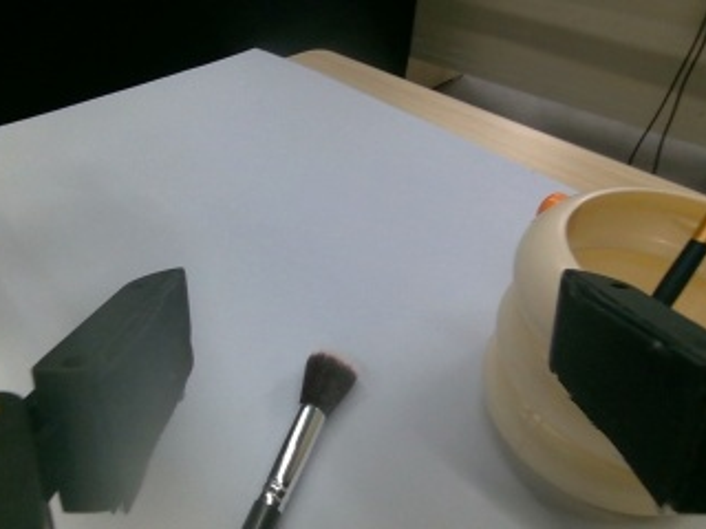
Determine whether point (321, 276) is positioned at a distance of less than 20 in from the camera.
Yes
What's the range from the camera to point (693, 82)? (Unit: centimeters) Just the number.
120.7
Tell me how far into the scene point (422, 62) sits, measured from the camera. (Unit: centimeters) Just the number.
170.3
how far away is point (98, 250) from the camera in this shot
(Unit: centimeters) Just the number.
31.2
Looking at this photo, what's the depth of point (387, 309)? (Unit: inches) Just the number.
11.0
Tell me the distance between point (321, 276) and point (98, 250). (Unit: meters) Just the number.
0.152
